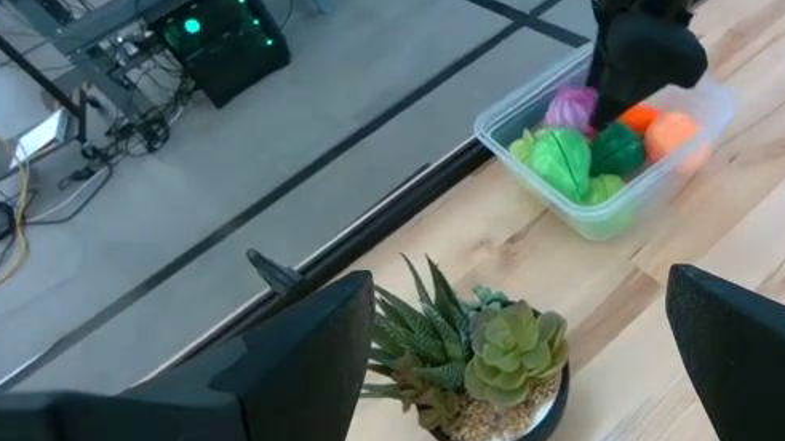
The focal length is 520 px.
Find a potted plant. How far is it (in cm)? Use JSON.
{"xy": [470, 357], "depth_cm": 32.4}
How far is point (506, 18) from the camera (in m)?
2.406
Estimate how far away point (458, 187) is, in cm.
52.9
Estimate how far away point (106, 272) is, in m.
2.033
